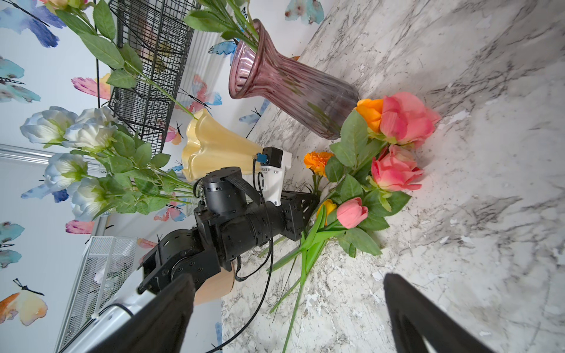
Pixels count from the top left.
### If the yellow vase at column 216, row 148 slid into the purple vase at column 315, row 97, which way would the purple vase at column 315, row 97 get knocked from the camera's view, right or left?
right

### If someone behind the camera can't find the yellow vase at column 216, row 148, should I say check to the left or right of the purple vase at column 315, row 97?
left

